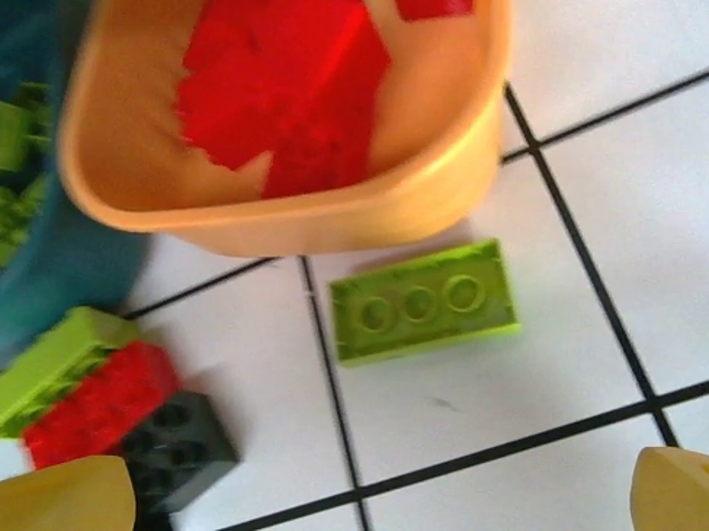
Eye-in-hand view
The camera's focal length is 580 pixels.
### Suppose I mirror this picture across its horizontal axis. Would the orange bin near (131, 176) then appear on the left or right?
left

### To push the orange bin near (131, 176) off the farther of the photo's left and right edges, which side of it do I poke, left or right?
left

